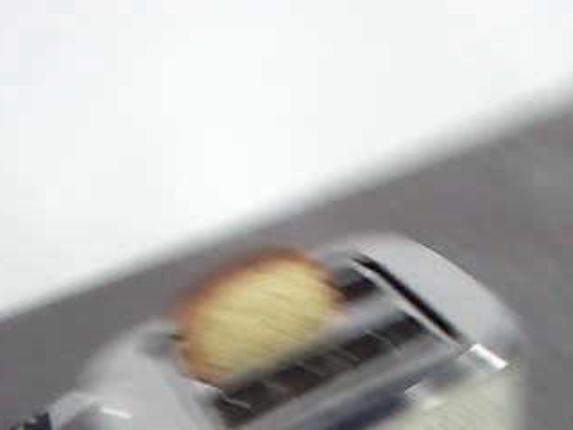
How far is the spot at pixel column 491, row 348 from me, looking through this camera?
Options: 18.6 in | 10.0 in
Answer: 18.6 in
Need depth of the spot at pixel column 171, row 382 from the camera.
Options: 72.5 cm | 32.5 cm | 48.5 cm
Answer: 48.5 cm
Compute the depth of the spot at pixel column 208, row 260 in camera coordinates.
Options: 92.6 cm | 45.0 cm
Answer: 92.6 cm
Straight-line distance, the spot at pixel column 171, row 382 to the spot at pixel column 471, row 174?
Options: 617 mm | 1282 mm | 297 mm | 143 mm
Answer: 617 mm
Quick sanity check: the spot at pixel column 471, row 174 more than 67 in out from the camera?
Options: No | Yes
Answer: No
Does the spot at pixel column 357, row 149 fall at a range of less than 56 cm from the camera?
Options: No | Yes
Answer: No
